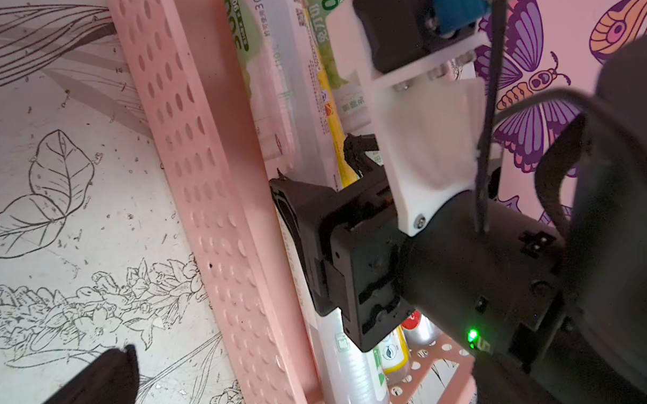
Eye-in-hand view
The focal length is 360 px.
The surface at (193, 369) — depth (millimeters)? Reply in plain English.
The surface at (193, 369) lies at roughly 222 mm from the camera.
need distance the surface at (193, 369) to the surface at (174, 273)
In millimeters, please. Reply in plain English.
The segment joining the surface at (193, 369) and the surface at (174, 273) has a length of 55 mm.
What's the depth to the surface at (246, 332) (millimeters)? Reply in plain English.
The surface at (246, 332) has a depth from the camera of 201 mm.
